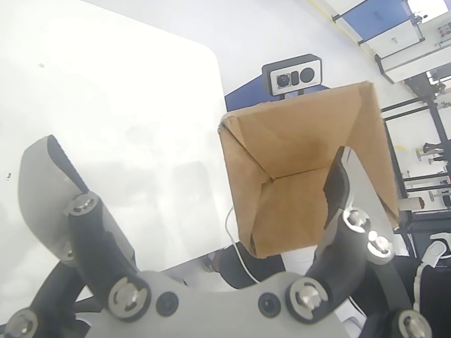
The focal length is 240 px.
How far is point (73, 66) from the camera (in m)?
0.477
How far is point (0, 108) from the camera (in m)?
0.378
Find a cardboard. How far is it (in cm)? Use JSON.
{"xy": [279, 148], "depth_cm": 13.9}
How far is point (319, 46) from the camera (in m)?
3.708
